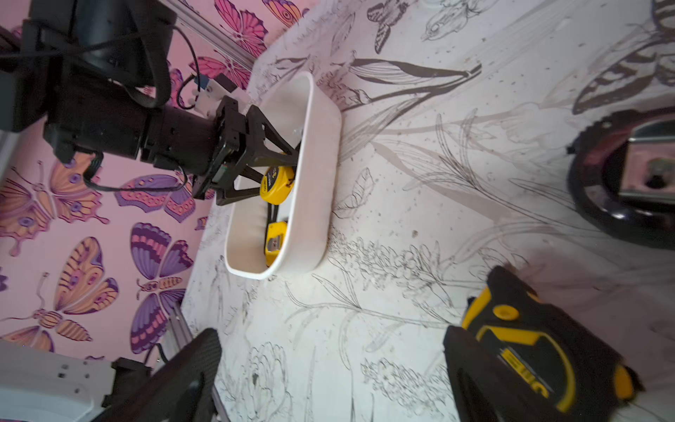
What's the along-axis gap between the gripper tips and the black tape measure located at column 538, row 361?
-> 0.7cm.
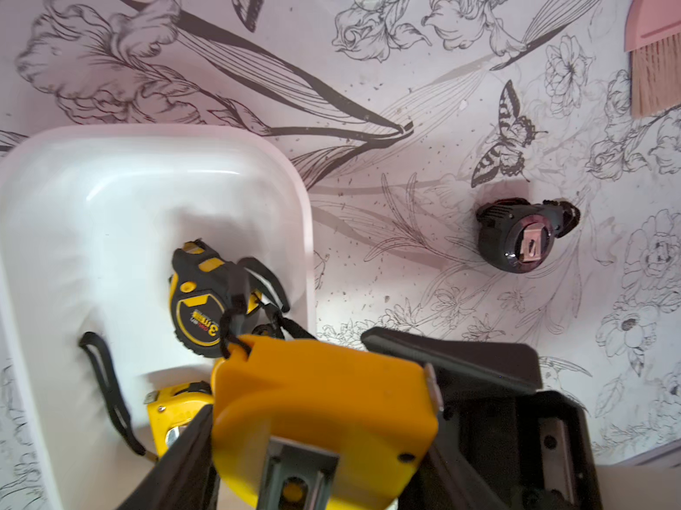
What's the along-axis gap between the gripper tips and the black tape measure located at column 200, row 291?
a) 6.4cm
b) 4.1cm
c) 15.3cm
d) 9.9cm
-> d
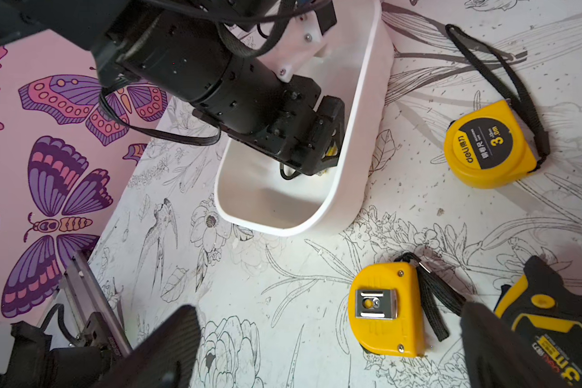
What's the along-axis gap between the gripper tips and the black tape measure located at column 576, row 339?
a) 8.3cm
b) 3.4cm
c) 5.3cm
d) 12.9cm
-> b
